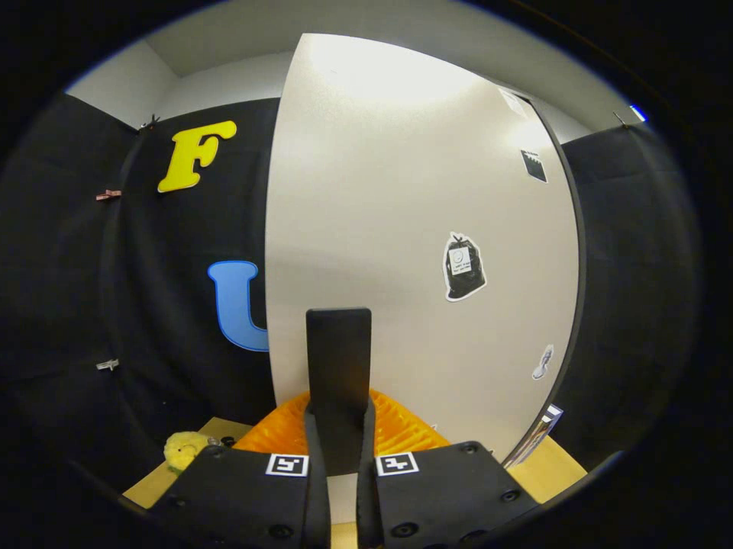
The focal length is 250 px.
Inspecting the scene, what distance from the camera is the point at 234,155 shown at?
26.21 inches

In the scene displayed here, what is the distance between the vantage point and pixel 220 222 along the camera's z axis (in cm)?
64.9

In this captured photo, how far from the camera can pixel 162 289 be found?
23.37 inches

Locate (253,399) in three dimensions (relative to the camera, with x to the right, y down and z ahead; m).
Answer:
(-0.344, 0.447, 0.626)

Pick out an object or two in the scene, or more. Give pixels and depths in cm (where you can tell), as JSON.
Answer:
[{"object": "flat black slab", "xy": [338, 366]}, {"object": "black cloth wall", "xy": [169, 305], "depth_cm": 59.7}, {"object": "black bag-shaped sticker", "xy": [465, 267]}, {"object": "shoe cabinet door", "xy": [414, 229]}, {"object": "small yellow plush toy", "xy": [185, 450]}]

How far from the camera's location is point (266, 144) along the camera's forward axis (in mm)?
686

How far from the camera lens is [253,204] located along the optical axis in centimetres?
66.9

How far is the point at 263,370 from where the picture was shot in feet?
2.089

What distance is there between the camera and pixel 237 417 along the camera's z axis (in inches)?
24.13

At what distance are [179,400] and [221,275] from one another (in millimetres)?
550

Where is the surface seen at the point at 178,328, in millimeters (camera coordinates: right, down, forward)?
(-578, 187, 597)

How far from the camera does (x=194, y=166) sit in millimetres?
638

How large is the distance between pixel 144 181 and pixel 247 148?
44.3cm

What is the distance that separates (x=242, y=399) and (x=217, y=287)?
413mm

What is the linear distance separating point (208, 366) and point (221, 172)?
71.8 centimetres
